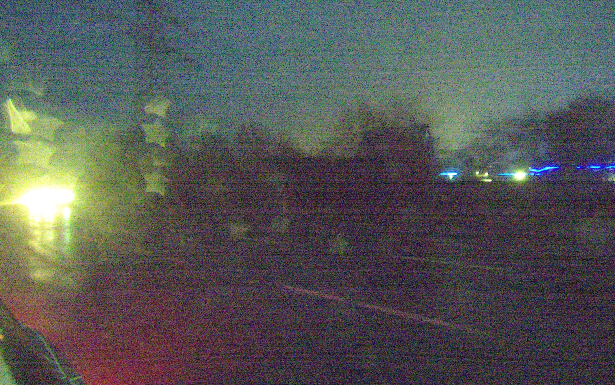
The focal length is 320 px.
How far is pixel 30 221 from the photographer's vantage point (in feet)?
77.0

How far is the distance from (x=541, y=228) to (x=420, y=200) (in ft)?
23.7

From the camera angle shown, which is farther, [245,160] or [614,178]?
[245,160]

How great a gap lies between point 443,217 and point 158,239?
17.1 m

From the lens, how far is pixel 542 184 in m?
20.0

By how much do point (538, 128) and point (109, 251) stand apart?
23.6 metres

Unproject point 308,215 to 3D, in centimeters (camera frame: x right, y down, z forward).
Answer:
(51, 190, 2631)

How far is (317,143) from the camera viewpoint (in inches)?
1118

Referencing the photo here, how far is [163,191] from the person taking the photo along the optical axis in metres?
42.7

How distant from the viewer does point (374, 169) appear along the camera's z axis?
82.0 feet

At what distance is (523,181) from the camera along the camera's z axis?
20173mm

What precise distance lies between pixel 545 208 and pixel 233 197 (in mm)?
26784

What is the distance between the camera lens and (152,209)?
40300 mm

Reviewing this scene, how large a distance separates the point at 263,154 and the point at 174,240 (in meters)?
26.0

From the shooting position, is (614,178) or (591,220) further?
(614,178)

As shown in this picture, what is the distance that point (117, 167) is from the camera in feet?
201

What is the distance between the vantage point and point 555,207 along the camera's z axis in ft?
60.1

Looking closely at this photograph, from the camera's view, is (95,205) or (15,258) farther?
(95,205)

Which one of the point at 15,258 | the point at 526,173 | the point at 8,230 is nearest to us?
the point at 15,258

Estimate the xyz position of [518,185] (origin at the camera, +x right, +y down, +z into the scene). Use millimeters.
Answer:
(13906, -385, 20639)

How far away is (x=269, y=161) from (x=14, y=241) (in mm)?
27359

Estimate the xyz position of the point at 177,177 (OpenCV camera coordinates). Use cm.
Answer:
(-1596, -178, 4083)

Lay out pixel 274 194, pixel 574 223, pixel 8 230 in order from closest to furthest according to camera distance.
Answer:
pixel 574 223 → pixel 8 230 → pixel 274 194
